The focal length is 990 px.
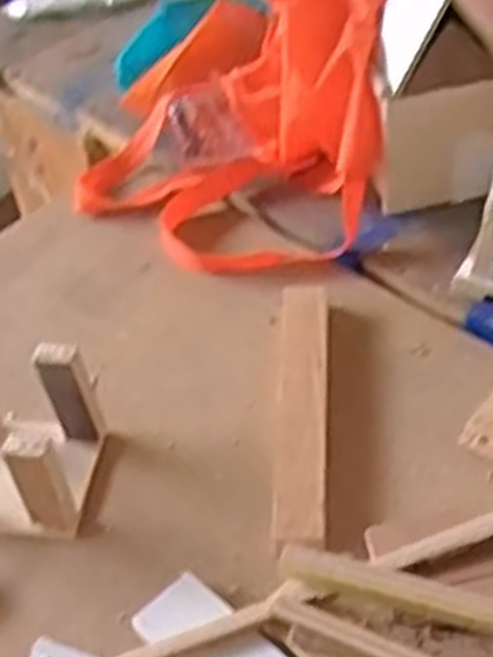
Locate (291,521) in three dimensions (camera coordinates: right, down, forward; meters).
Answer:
(0.028, 0.122, 0.617)

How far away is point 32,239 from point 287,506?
0.377 meters

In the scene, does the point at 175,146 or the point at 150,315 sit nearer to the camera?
the point at 150,315

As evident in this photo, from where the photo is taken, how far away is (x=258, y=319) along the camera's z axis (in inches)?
30.43

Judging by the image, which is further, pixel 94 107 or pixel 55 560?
pixel 94 107

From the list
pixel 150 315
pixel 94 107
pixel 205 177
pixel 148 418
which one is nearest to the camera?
pixel 148 418

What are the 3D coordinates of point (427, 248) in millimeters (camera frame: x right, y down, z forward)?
(150, -66, 818)

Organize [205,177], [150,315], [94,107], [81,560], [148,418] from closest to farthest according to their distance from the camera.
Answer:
[81,560] < [148,418] < [150,315] < [205,177] < [94,107]

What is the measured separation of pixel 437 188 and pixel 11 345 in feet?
1.230

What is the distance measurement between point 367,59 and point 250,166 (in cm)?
15.2

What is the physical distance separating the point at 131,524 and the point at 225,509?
0.065 m

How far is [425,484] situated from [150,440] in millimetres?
199

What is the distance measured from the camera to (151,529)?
2.141 ft

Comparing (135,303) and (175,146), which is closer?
(135,303)

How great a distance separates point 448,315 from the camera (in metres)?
0.771

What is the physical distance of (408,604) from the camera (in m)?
0.552

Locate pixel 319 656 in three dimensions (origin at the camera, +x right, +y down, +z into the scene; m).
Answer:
(0.041, 0.189, 0.552)

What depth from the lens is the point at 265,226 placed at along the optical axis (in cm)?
86.5

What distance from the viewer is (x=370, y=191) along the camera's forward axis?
2.787 ft

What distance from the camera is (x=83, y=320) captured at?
824 mm

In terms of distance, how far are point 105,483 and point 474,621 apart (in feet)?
0.904

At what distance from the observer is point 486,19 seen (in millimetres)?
839

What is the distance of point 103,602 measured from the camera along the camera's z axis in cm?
60.8
